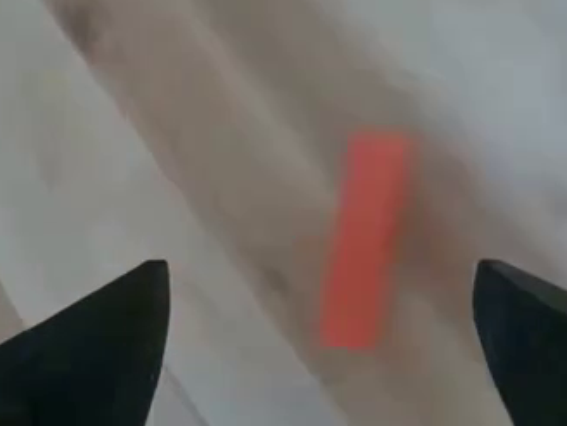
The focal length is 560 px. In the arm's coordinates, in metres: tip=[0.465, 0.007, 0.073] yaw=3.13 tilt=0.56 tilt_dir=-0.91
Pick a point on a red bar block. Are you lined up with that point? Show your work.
Red bar block: pixel (365, 238)
Going straight down, the gripper lands at: (372, 273)
Gap right in the image ≈ -0.002 m
Gap up in the image ≈ 0.010 m
Image right, in the arm's axes = (cos(yaw), sin(yaw)) = (cos(3.13), sin(3.13)) = (-1.000, 0.012)
Image up, in the arm's axes = (-sin(yaw), cos(yaw)) = (-0.012, -1.000)
Move = gap right * image right + gap up * image up = -0.002 * (-1.000, 0.012) + 0.010 * (-0.012, -1.000) = (0.002, -0.010) m
Goal = tip + move = (0.465, 0.007) + (0.002, -0.010) = (0.467, -0.003) m
Length of the move = sqrt(0.002^2 + (-0.010)^2) = 0.010 m
Lined up (within 0.02 m)? 0.010 < 0.02, so yes
